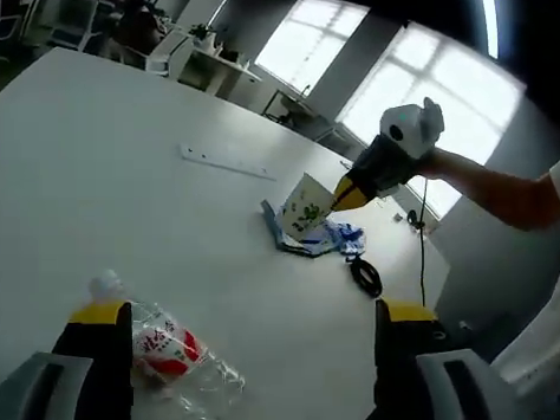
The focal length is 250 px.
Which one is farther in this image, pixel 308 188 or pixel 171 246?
pixel 308 188

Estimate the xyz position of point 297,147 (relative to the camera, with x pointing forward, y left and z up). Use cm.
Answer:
(116.3, -8.5, 29.9)

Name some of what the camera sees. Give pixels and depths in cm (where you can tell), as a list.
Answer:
- clear plastic bottle [170, 354]
- long white power strip [227, 163]: 57.9 cm
- table [82, 174]: 27.1 cm

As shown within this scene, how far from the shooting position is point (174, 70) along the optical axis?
244.1 cm

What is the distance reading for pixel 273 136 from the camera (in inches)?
41.23

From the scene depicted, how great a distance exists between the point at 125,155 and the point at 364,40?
11.453 feet

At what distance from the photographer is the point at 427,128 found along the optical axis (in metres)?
0.259

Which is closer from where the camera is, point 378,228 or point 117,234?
point 117,234

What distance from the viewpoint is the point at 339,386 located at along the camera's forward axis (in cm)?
28.2

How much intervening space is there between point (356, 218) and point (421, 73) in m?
2.511

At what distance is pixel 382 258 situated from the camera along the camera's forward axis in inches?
29.67

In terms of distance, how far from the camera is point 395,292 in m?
0.621

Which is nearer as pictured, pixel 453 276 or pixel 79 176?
pixel 79 176

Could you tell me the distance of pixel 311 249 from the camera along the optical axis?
513 mm

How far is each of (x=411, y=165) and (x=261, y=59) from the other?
476.9 cm

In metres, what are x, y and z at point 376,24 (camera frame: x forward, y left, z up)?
(2.520, -1.415, 2.491)

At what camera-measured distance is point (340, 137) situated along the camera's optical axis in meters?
2.725

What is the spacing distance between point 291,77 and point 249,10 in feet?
9.218
